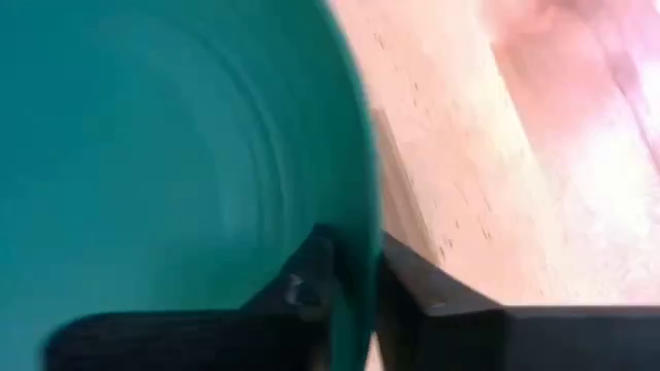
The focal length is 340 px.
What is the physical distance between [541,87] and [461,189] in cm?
4.1

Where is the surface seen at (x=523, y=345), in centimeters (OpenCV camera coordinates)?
(2.1, 1.8, 3.6)

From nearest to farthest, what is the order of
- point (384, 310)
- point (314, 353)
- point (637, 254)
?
1. point (314, 353)
2. point (384, 310)
3. point (637, 254)

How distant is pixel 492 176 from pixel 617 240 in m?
0.042

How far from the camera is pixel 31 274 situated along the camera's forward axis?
115 mm

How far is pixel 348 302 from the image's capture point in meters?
0.088

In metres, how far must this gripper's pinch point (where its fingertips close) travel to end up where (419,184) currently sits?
0.026

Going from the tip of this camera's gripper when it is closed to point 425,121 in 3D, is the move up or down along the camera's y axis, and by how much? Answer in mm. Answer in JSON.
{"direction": "up", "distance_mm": 39}

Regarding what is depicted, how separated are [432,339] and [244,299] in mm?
72

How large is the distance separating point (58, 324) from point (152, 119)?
0.077 meters

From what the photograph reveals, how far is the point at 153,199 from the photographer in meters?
0.115

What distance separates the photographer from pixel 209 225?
11.3 cm

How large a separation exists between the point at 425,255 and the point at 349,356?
39mm

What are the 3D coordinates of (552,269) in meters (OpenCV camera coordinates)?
(0.069, 0.026, 0.104)

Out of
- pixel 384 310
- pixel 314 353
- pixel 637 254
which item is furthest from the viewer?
pixel 637 254

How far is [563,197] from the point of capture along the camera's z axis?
105 mm

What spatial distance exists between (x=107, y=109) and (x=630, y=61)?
0.173 metres

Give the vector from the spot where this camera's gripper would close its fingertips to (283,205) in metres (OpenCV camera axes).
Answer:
(-0.026, -0.012, 0.002)

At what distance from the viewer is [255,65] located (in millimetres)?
111

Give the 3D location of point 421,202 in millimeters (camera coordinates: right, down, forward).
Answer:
(29, 6, 107)

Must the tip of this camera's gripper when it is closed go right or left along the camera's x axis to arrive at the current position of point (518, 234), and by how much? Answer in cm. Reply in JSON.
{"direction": "right", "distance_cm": 4.8}

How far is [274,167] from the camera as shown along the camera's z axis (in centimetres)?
11.3

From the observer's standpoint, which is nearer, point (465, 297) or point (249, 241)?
point (465, 297)

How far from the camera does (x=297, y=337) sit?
0.118 ft

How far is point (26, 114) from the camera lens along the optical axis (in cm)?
11.8

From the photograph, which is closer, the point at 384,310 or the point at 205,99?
the point at 384,310
